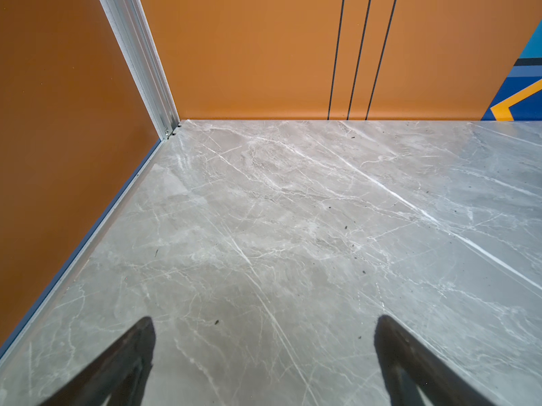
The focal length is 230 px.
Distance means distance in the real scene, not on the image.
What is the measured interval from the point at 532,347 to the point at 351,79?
38.9cm

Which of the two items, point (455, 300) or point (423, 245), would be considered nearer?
point (455, 300)

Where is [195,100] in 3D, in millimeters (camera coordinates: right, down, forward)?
(-156, -198, 464)

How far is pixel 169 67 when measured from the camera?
42.3cm

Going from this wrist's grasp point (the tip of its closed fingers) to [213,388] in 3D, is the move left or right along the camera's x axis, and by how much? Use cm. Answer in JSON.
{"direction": "left", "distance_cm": 4.2}

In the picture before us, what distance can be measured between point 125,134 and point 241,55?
0.788ft

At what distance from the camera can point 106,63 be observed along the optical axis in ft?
1.13

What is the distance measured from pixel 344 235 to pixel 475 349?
13.2 cm

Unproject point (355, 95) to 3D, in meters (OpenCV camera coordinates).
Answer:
(0.156, -0.188, 0.423)

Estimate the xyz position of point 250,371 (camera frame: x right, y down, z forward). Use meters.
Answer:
(-0.016, 0.125, 0.182)

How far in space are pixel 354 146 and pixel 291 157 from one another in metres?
0.10

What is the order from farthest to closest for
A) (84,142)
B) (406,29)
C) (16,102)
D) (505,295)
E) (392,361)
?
(406,29)
(84,142)
(16,102)
(505,295)
(392,361)

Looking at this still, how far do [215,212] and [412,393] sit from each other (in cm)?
24.8

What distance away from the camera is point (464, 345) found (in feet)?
0.61

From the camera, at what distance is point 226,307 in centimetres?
21.6

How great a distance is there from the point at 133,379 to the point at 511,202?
15.40 inches

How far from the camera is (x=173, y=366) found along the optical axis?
0.19m

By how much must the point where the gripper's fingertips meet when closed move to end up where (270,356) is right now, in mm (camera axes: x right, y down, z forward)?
(1, 68, 94)

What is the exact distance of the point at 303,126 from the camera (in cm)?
41.5

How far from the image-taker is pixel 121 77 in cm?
37.4

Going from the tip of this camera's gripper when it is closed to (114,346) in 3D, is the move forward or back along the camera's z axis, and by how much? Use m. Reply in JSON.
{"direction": "back", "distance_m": 0.021}

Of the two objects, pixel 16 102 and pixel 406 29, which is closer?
pixel 16 102

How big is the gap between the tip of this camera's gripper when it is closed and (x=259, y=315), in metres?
0.12

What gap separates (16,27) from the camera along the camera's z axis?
0.768ft

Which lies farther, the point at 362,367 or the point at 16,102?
the point at 16,102

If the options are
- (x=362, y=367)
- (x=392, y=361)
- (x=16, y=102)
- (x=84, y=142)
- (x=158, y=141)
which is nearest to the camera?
(x=392, y=361)

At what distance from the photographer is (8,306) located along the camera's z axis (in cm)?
24.1
